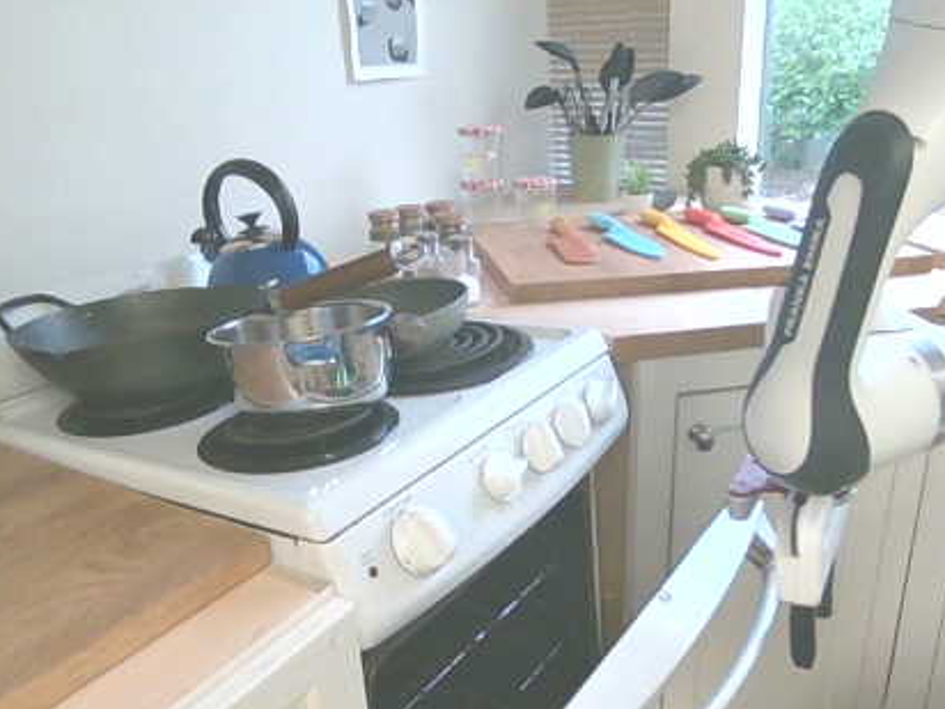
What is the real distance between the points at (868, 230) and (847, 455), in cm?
14.7
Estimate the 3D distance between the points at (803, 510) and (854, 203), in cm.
26.8
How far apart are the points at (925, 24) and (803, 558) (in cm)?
39.0
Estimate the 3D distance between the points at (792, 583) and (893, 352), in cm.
20.6
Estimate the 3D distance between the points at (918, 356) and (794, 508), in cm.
15.2
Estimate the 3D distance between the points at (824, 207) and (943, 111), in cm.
8.4
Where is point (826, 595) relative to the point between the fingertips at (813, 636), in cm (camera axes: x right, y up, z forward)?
2.1, 3.4, 2.2
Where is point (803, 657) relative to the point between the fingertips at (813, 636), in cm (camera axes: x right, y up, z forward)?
-2.4, -0.8, -4.4
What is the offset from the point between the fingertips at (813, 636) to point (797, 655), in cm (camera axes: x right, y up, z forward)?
-2.9, -0.6, -4.2
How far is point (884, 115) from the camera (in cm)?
54.4
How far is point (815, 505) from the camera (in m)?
0.732
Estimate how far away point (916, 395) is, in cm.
61.9
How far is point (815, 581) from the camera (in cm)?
72.8
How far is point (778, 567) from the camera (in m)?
0.729
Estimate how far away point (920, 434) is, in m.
0.628
